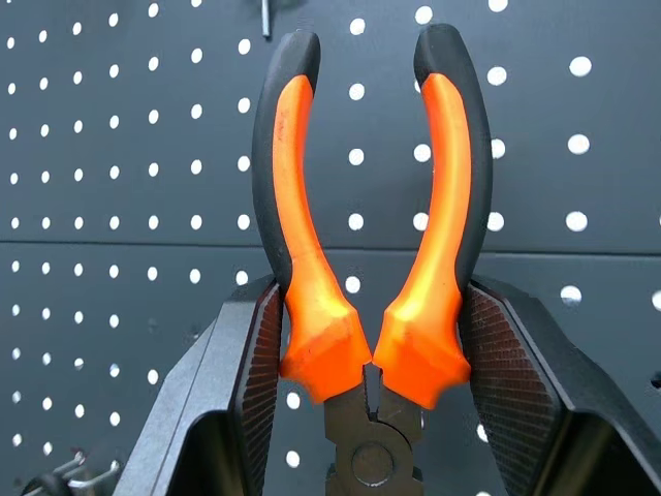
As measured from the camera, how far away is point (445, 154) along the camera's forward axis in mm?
85

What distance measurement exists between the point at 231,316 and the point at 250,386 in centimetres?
1.5

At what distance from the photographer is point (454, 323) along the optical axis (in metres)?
0.08

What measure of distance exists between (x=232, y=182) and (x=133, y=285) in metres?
0.07

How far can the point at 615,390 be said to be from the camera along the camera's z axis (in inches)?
2.41

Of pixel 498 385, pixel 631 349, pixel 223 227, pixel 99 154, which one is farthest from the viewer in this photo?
pixel 99 154

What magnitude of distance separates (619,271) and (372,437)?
0.339 feet

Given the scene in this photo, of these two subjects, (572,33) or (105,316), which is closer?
(572,33)

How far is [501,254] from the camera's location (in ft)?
0.47

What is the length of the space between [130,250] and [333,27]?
13.5 centimetres

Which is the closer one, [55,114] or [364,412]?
[364,412]

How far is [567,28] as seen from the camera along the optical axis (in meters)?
0.14

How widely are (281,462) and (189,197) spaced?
0.12 m

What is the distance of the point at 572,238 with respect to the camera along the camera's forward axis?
5.35 inches

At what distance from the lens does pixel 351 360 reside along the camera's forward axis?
8.2cm

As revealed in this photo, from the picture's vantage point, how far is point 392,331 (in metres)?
0.08

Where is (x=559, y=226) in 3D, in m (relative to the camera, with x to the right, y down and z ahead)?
(0.079, -0.007, 0.138)

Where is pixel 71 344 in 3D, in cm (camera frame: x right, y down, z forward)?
(-12.8, 4.8, 20.1)

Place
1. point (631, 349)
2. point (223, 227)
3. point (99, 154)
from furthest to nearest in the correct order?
point (99, 154) > point (223, 227) > point (631, 349)

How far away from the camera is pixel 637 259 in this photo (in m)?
0.13

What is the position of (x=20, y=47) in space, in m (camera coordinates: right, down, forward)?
(-0.172, -0.113, 0.226)

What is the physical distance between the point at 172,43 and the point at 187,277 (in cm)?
11.1

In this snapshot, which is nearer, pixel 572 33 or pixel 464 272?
pixel 464 272
